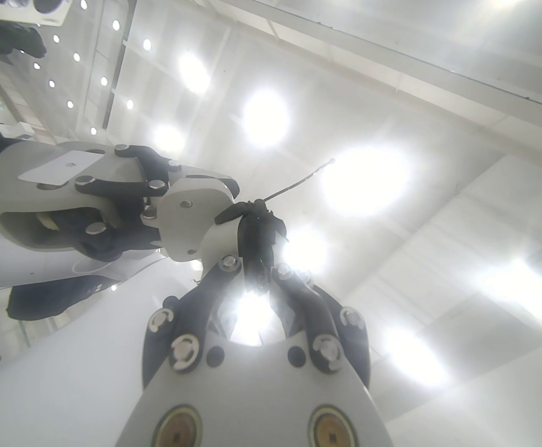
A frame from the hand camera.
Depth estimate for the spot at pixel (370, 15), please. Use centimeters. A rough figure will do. 351 cm
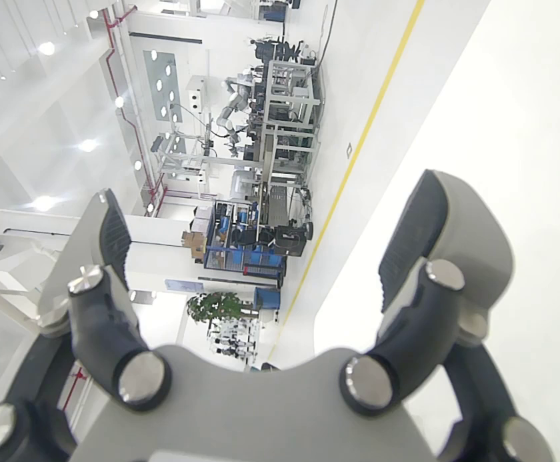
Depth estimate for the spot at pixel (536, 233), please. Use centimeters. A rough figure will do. 25 cm
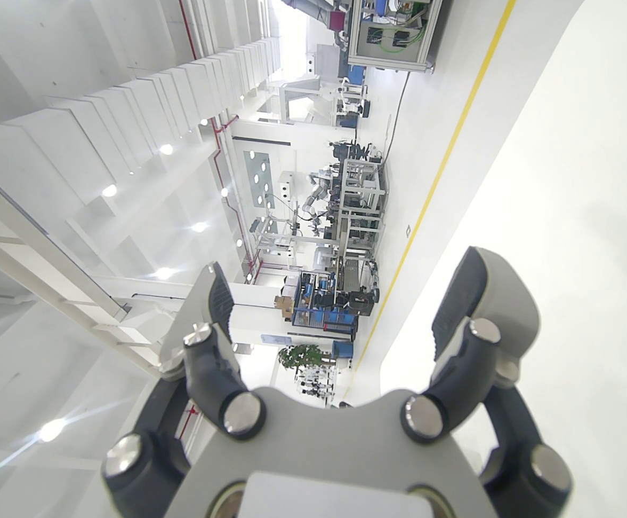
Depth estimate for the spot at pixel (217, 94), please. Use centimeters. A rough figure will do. 417 cm
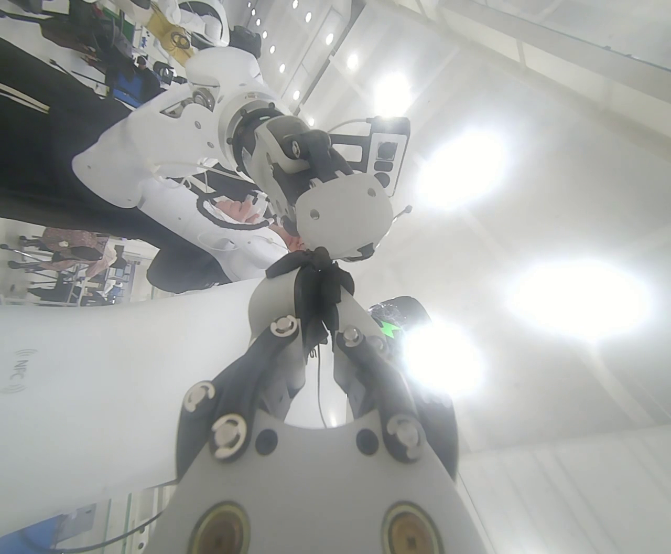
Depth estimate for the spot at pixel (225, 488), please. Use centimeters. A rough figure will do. 5 cm
